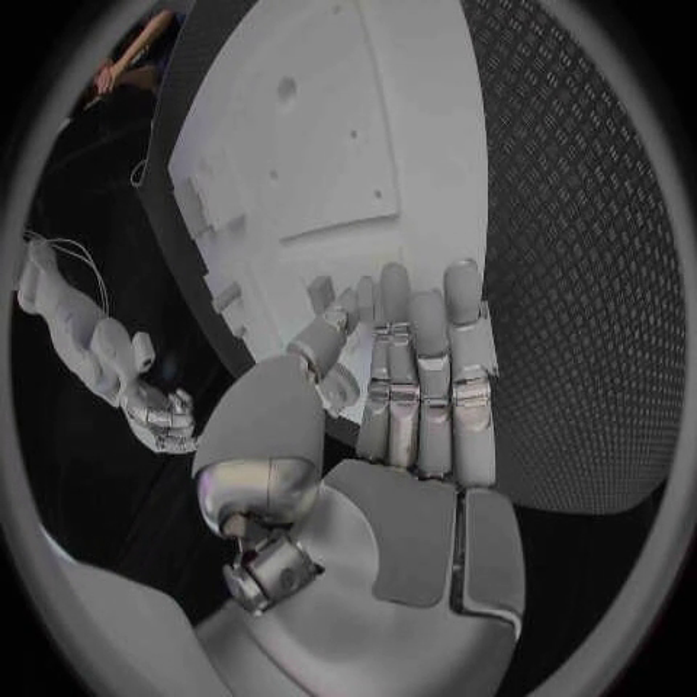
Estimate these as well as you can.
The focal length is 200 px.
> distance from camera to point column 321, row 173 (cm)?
about 9.1 centimeters
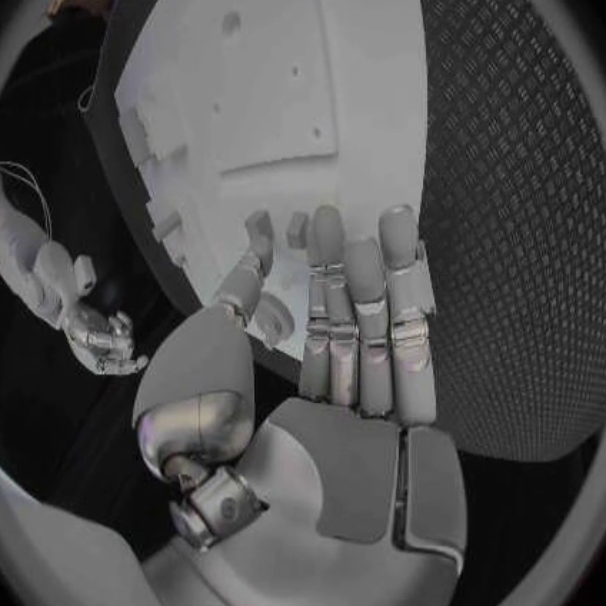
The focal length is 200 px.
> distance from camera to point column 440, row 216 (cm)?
about 8.3 centimeters
